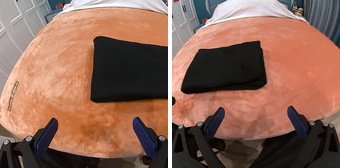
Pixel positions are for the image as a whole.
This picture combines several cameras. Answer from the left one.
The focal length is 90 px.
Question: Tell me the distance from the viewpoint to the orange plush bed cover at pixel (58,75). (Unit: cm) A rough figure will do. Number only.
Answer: 32

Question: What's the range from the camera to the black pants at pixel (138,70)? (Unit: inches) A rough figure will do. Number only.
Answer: 8

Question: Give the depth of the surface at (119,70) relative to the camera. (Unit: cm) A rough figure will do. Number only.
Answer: 21

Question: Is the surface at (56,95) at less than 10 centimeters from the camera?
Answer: no

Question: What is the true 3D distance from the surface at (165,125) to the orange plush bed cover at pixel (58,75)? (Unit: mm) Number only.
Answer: 357

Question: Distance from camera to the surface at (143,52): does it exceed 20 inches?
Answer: no

